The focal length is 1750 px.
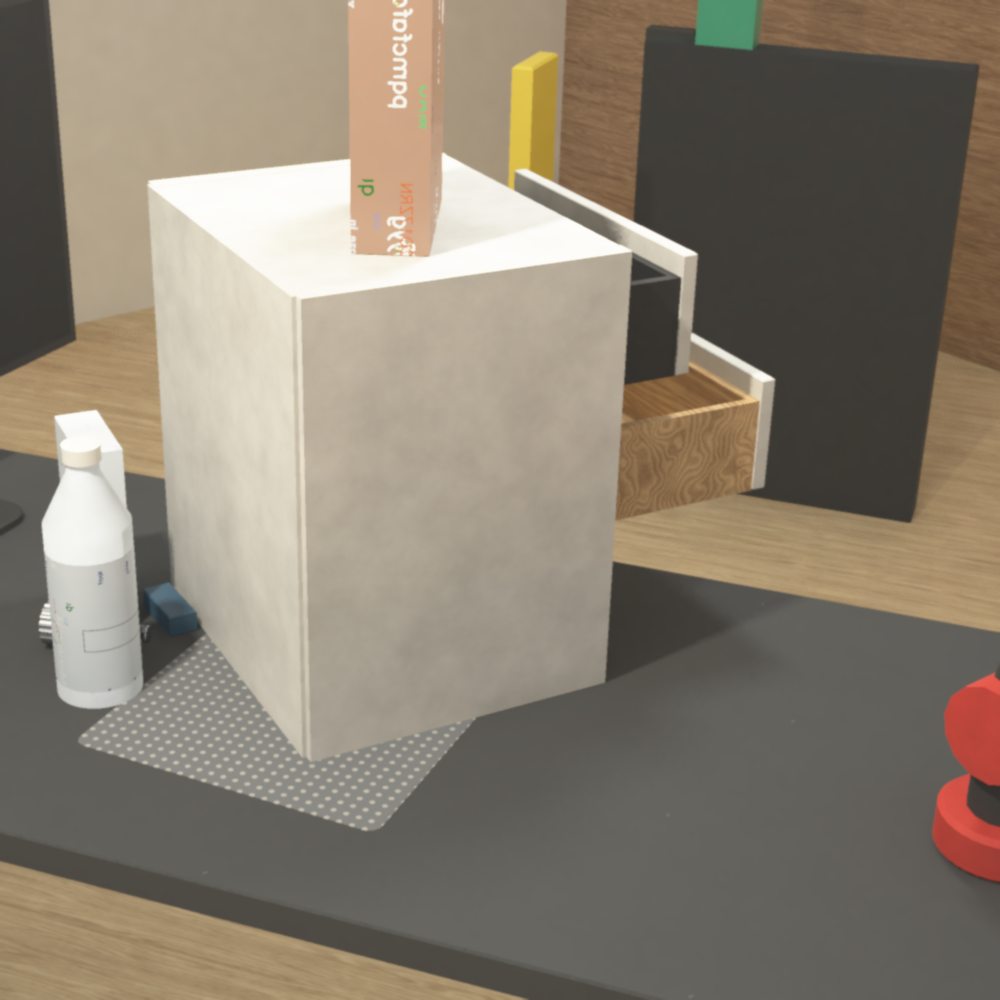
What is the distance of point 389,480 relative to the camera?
128.0cm

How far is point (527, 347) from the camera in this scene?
1293 millimetres

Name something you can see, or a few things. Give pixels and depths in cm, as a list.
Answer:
- bottle (91, 584): 136.0 cm

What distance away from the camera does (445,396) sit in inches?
50.20

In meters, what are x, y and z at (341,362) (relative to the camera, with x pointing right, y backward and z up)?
(-0.110, -1.222, 0.096)

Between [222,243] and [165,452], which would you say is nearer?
[222,243]

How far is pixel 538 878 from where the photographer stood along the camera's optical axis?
1.228 meters

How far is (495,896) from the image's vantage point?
3.965 feet

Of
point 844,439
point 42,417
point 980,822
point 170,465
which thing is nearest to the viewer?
point 980,822

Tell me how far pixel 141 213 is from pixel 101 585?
3280mm

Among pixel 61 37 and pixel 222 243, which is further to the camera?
pixel 61 37

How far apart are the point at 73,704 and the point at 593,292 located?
20.95 inches

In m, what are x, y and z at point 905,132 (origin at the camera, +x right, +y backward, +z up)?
(0.751, -3.248, 0.680)

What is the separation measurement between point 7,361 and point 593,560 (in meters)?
0.693

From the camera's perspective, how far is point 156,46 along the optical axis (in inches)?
171.20

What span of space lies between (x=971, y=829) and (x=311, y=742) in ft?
1.608

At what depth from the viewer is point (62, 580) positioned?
1361mm

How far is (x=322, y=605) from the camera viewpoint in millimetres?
1295
